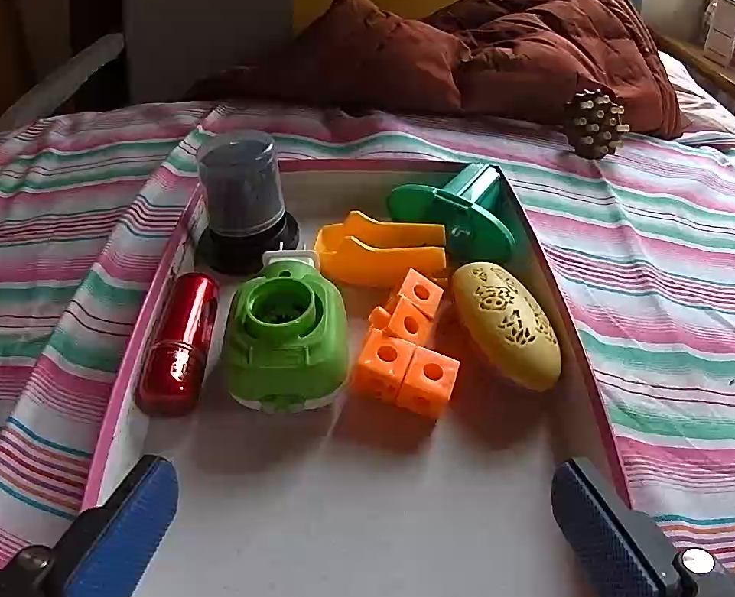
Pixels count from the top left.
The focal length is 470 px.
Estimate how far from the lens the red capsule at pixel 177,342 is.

It's about 0.188 m away.

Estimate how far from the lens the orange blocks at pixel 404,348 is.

It's about 0.189 m away.

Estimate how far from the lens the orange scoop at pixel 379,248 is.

It's about 0.241 m away.

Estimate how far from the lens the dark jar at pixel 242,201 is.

It's about 0.230 m away.

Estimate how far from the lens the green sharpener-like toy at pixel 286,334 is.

It's about 0.172 m away.

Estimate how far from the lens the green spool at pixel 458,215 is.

It's about 0.243 m away.

